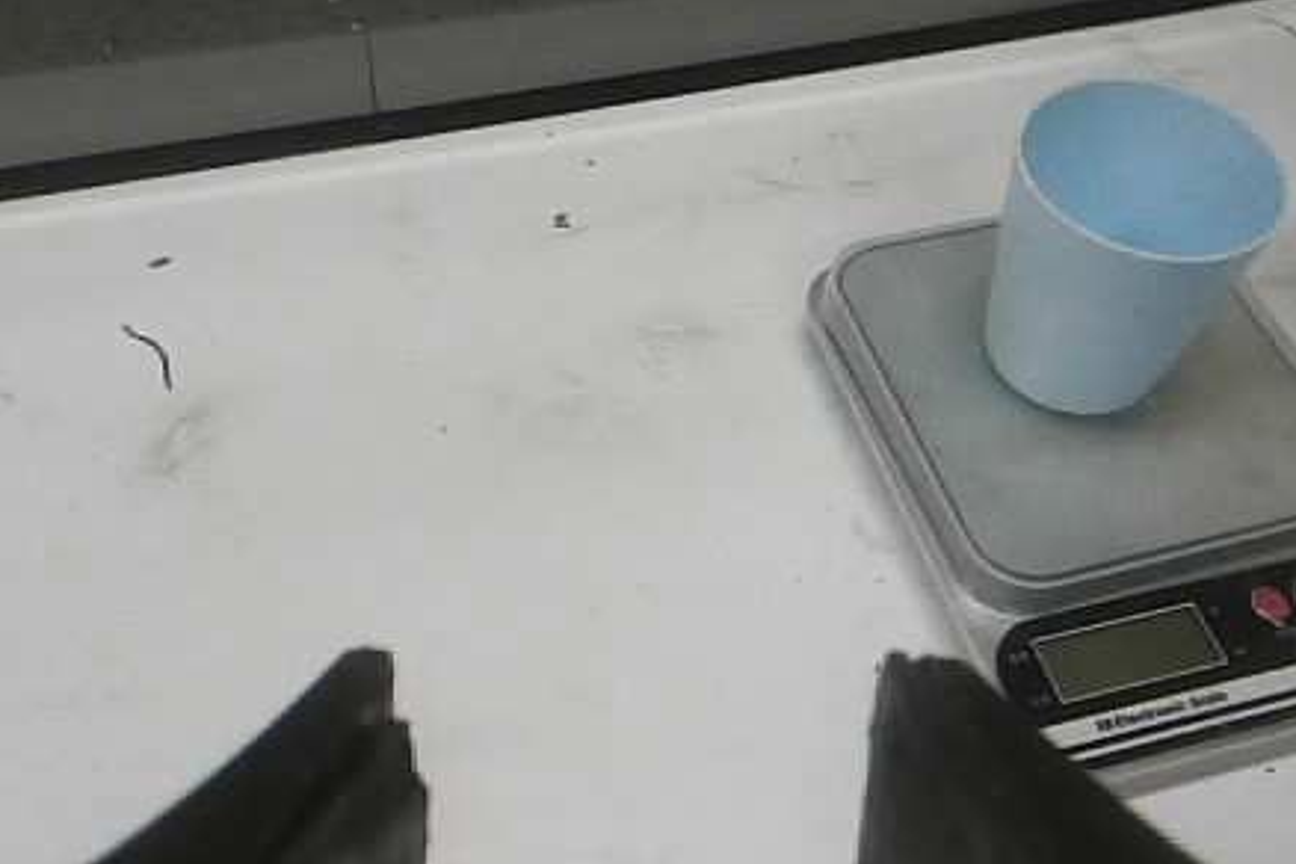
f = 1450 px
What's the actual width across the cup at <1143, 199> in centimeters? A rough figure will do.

7 cm

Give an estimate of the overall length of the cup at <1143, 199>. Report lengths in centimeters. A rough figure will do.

10 cm

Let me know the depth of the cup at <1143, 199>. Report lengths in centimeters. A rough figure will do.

45 cm

